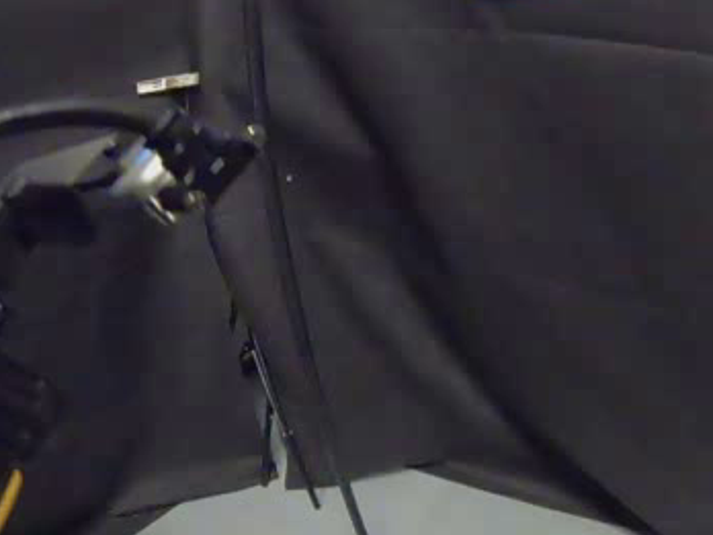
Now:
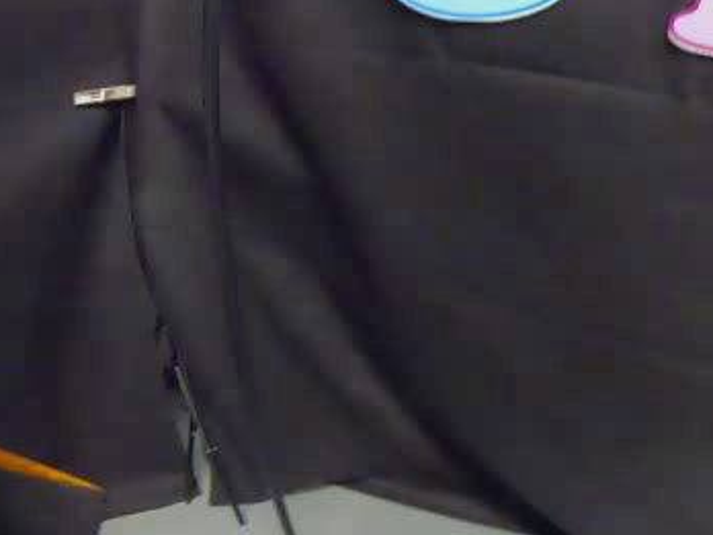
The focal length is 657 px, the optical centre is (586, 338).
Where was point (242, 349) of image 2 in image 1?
[315, 333]
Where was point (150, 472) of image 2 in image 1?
[227, 455]
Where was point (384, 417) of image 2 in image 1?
[461, 400]
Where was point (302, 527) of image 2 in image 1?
[371, 513]
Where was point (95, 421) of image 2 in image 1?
[171, 405]
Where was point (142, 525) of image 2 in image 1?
[220, 508]
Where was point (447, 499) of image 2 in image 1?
[526, 484]
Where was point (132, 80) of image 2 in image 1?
[194, 68]
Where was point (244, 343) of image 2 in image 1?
[318, 326]
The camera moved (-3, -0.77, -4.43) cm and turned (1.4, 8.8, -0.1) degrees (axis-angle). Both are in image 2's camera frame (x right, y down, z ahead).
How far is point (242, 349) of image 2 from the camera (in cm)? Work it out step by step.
Match in image 1: (315, 333)
Lens distortion: too large to triangulate
Estimated depth: about 102.0 cm
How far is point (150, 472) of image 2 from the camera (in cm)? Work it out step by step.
Match in image 1: (227, 455)
Lens distortion: too large to triangulate
Estimated depth: about 118.2 cm
